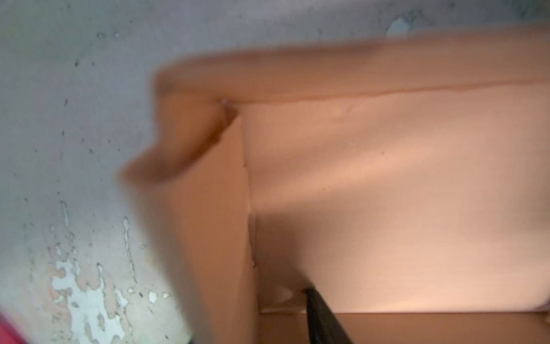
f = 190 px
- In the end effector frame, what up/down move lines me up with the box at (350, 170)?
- Nudge it 0.053m up.
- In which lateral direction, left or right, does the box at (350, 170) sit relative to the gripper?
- Confirmed: right.
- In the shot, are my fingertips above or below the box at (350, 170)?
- In the shot, the fingertips are below the box at (350, 170).
